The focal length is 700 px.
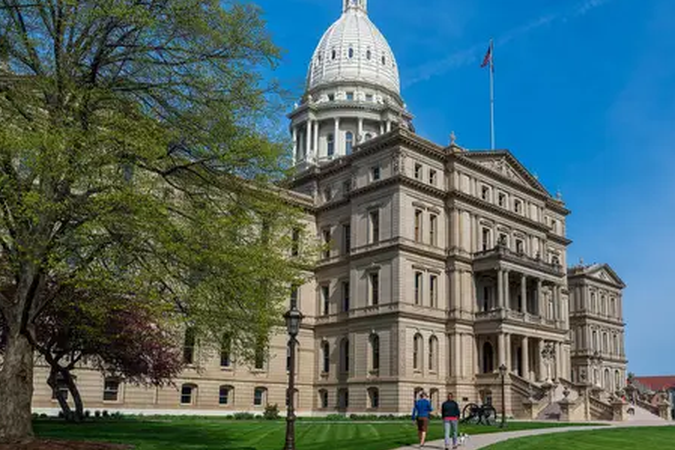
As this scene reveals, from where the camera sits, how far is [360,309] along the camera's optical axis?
5773cm

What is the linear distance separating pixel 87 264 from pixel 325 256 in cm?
4428

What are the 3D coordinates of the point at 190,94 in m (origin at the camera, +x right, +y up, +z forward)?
(-4.53, 4.04, 22.06)

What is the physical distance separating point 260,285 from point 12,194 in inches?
282

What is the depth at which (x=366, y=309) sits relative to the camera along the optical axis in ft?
188

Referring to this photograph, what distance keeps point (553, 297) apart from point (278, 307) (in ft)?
162

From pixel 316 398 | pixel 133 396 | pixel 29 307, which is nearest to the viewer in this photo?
pixel 29 307

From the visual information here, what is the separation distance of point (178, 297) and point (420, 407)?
29.5 feet

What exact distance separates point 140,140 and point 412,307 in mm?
38626

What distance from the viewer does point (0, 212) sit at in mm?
21372

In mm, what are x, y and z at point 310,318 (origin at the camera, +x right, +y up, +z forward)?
(-2375, -8289, 62821)

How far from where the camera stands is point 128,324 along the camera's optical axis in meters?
32.9

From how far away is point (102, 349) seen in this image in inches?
1395

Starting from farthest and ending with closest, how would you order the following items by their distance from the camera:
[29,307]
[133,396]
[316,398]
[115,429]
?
[316,398] > [133,396] > [115,429] > [29,307]

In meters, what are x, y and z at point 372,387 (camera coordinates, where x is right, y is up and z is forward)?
(2.74, -12.80, 55.38)

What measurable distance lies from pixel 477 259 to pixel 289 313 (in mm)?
41305

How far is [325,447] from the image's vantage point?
23.0 meters

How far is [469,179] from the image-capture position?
2388 inches

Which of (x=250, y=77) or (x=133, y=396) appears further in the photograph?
(x=133, y=396)

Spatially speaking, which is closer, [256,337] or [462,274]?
[256,337]

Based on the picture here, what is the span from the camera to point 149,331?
29761mm

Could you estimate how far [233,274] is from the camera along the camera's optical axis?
20.6m

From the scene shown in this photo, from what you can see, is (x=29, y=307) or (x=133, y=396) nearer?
(x=29, y=307)
